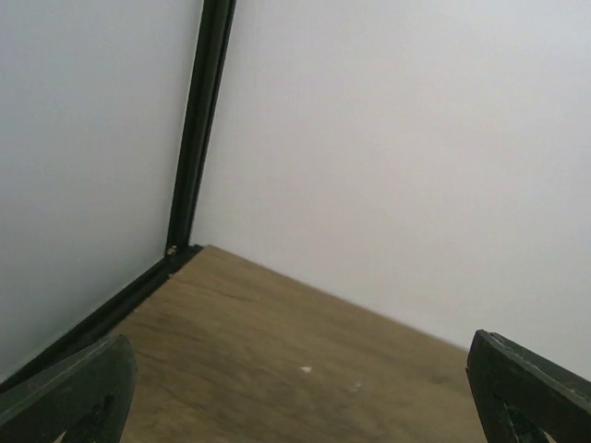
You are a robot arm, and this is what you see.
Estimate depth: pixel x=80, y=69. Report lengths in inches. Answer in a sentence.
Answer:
The camera is 12.2 in from pixel x=80, y=69.
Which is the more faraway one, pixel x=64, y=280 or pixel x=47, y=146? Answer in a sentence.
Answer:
Pixel x=64, y=280 is further away.
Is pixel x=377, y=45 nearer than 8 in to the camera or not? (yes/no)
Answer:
No
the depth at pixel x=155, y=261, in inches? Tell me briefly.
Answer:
22.8 in, roughly.
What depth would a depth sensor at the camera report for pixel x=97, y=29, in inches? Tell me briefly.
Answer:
12.2 in from the camera.
